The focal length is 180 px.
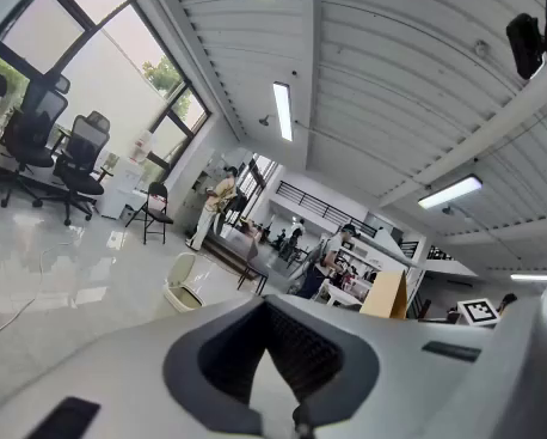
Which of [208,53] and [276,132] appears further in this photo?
[276,132]

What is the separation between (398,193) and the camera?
2.92 m

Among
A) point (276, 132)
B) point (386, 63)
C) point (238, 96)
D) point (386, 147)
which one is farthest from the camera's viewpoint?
point (276, 132)

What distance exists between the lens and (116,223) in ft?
6.39

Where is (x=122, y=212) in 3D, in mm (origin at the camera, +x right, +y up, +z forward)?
(-2202, 77, 2119)

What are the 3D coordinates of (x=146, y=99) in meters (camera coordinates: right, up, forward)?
(-1.897, 1.802, 1.994)

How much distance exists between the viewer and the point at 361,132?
2.25 meters

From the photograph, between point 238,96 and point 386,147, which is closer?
point 386,147

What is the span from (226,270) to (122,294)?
1997mm

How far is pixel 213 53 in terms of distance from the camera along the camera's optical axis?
1919mm

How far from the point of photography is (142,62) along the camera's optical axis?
5.199ft

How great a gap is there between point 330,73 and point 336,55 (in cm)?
24.9

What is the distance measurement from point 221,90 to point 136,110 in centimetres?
151.3

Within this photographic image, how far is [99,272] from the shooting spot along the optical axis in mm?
1055

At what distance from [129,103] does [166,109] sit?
644 millimetres

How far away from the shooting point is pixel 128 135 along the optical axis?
2081 millimetres

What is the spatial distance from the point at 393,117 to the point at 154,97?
10.971 feet

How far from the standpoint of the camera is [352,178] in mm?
3598

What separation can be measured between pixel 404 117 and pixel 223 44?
242.6cm

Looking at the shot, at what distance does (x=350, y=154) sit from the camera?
9.483 ft

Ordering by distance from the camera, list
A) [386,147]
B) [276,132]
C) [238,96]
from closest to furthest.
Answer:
1. [386,147]
2. [238,96]
3. [276,132]

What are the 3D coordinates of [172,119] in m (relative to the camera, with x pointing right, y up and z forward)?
(-1.756, 1.766, 2.597)

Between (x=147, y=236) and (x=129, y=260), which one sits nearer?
(x=129, y=260)
